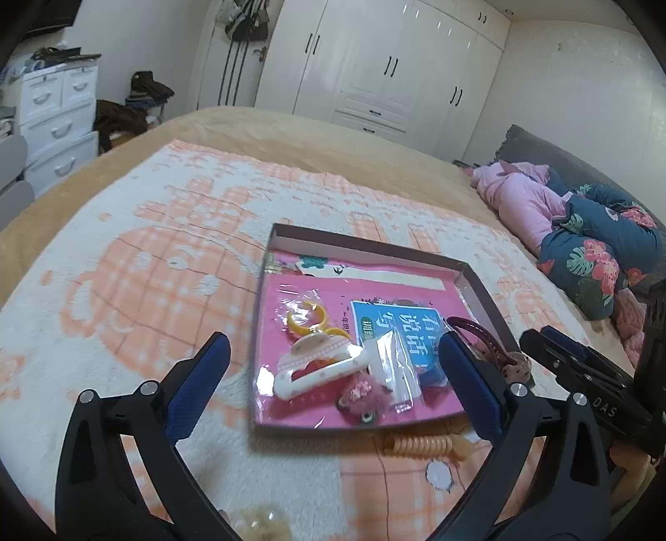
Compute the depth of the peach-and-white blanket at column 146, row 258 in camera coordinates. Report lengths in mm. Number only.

235

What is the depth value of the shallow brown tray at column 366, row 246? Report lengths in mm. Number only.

336

